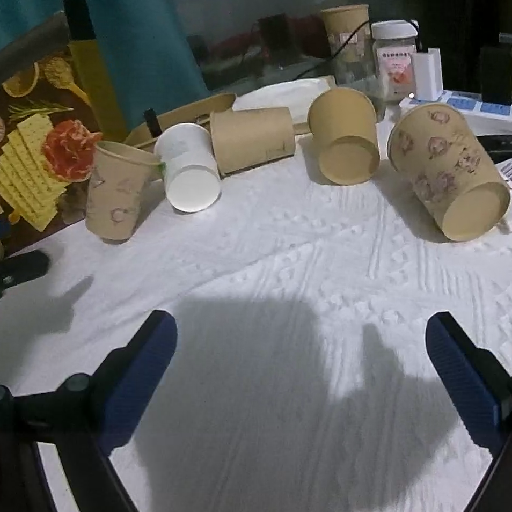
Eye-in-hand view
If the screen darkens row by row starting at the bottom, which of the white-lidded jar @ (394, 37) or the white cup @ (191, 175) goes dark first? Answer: the white cup
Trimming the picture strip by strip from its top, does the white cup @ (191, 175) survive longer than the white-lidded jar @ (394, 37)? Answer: yes
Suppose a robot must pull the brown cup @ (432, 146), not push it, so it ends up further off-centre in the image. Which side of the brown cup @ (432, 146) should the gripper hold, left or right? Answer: right
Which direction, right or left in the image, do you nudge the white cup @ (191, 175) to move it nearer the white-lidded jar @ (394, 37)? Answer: right
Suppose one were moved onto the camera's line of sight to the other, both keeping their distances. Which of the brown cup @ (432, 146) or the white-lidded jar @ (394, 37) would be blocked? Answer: the white-lidded jar
